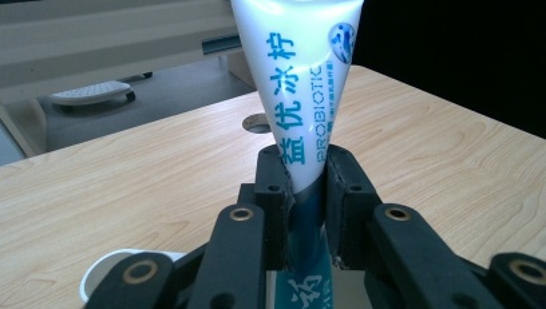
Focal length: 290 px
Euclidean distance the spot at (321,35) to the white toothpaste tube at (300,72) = 1.2 cm
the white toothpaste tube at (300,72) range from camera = 8.3 cm
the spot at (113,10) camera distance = 107.2 cm
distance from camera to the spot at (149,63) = 123.4 cm
